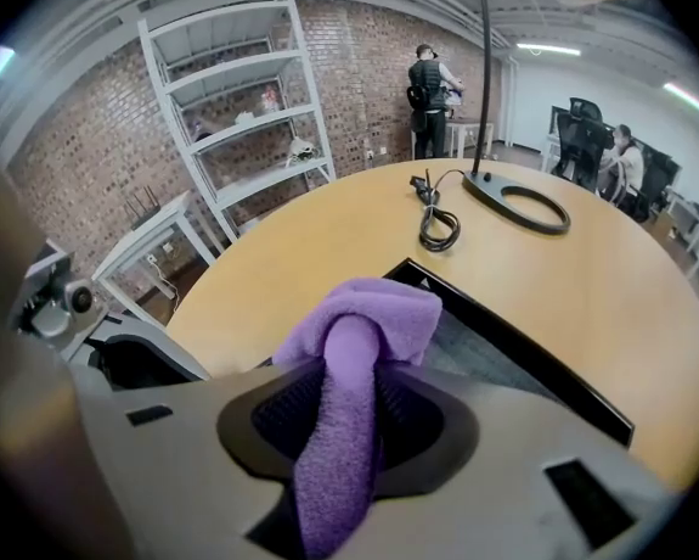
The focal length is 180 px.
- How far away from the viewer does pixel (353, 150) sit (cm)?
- 183.5 centimeters or so.
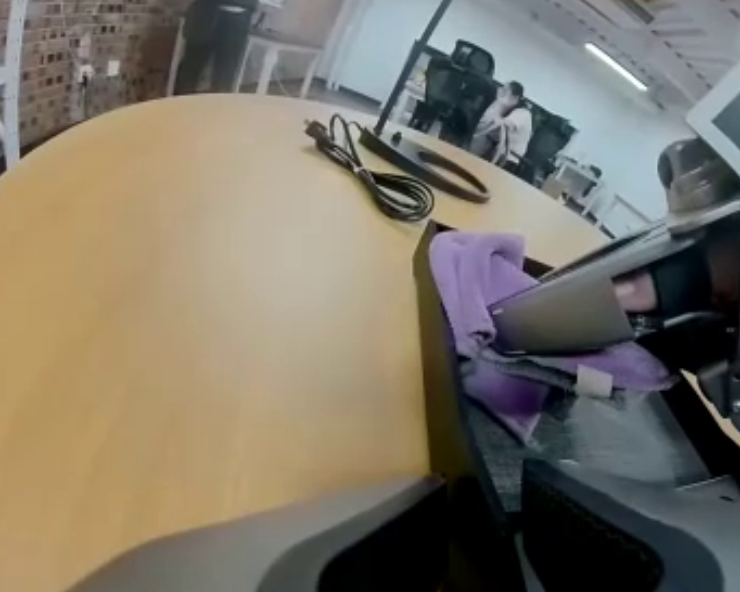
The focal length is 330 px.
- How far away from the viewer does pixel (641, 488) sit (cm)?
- 6.1 centimeters or so.
